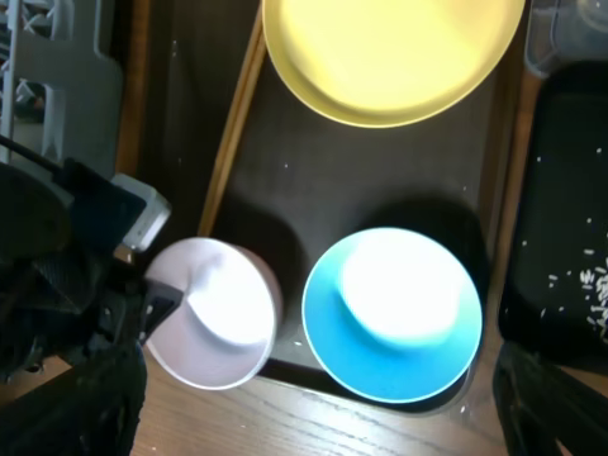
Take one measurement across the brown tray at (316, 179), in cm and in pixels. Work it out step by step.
Physical span ~ 23.5 cm
Edges: (208, 192), (494, 238)
Span in the image = sqrt((494 - 208)**2 + (238 - 192)**2) = 290 px
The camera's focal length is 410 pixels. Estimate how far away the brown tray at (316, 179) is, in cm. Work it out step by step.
Depth = focal length * physical span / span in the image = 410 * 23.5 / 290 = 33.2 cm
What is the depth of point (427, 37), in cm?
29.9
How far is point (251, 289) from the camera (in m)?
0.350
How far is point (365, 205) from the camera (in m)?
0.323
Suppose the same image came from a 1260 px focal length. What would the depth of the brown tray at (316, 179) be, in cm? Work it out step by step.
Depth = focal length * physical span / span in the image = 1260 * 23.5 / 290 = 102.1 cm
